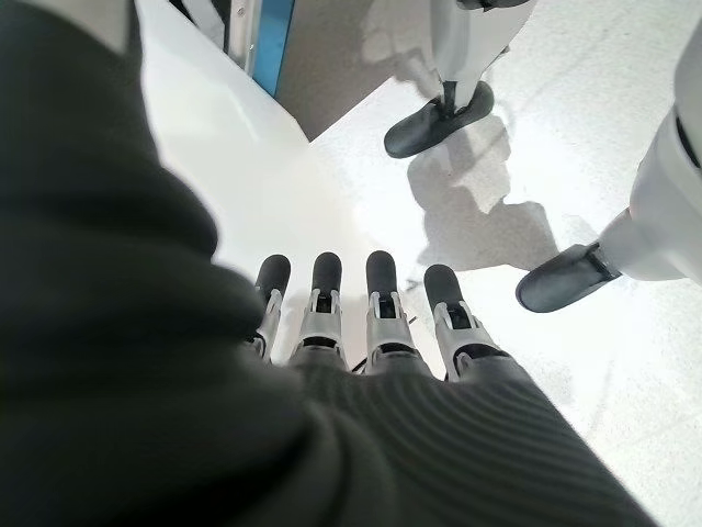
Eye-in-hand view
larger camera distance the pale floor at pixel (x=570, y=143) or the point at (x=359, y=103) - the point at (x=359, y=103)
